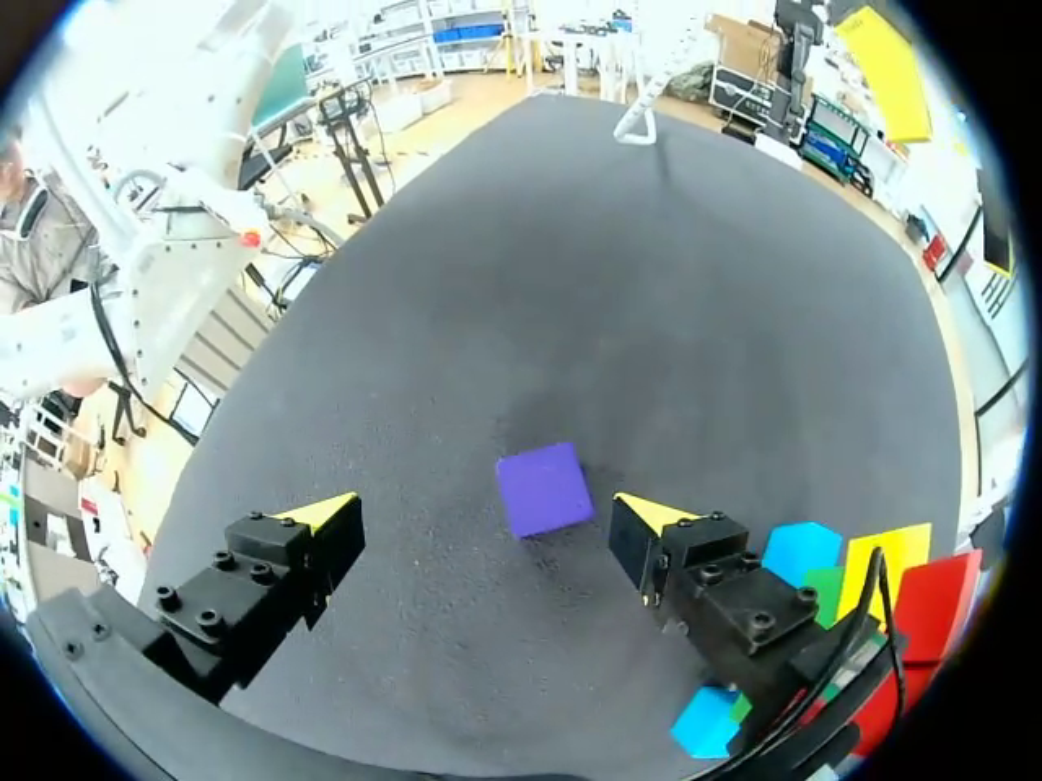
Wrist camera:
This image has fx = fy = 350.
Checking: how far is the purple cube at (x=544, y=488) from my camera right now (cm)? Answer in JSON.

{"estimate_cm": 11.8}

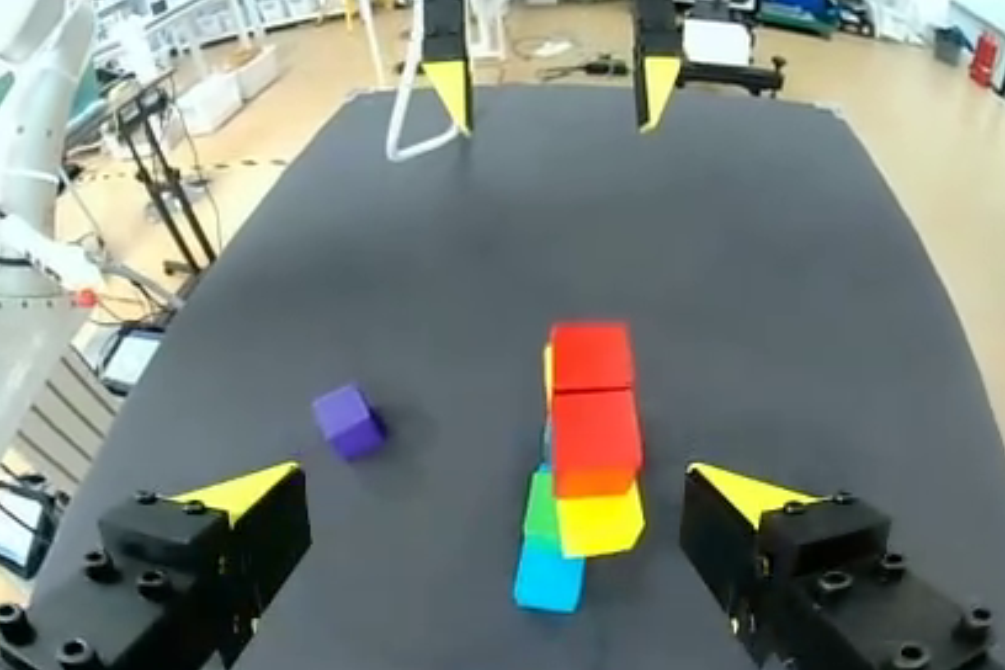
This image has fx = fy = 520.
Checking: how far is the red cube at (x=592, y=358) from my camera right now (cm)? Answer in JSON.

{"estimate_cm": 19.5}

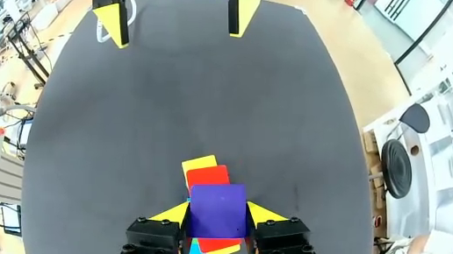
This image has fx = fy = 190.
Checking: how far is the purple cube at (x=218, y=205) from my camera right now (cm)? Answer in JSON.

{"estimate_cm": 9.3}

